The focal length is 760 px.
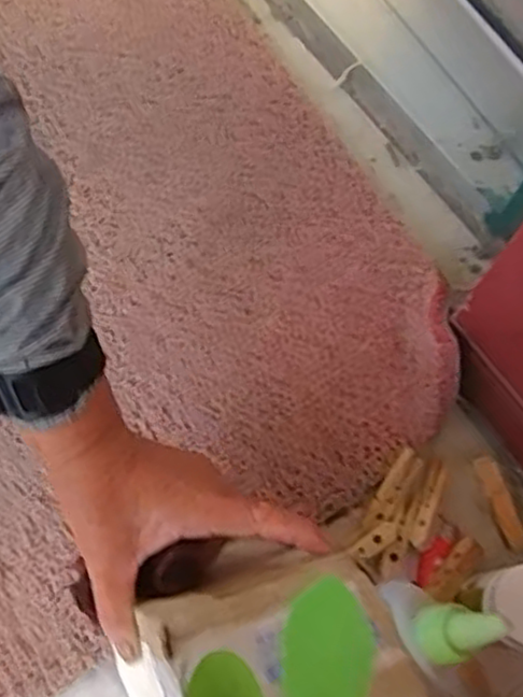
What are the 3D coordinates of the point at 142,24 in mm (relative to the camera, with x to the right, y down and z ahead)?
(-117, -321, 731)

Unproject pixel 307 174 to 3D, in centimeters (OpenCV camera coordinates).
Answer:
(4.1, -15.6, 67.8)

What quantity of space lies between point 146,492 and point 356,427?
0.735 ft

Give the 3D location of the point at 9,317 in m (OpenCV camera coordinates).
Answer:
(-0.126, -0.015, 0.373)

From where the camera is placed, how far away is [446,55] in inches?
26.76

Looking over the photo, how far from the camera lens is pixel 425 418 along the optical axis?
59.5 cm

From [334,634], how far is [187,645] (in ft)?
0.64

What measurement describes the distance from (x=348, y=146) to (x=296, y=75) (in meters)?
0.09

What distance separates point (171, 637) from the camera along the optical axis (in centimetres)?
37.0

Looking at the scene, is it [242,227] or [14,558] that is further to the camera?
[242,227]

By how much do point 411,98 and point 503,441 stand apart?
34.6cm

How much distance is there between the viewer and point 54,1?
733mm

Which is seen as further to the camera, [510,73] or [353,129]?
[353,129]

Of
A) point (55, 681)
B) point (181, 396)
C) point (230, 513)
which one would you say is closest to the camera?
point (230, 513)

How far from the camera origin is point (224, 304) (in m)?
0.64

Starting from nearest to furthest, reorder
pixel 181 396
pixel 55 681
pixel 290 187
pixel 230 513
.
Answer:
pixel 230 513 < pixel 55 681 < pixel 181 396 < pixel 290 187

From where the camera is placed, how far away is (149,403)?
1.989ft

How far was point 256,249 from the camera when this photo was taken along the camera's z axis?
654 millimetres

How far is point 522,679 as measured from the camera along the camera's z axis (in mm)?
601

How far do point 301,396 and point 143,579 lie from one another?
0.748ft

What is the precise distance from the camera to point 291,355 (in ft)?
2.05

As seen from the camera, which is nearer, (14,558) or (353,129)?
(14,558)

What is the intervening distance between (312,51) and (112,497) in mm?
504
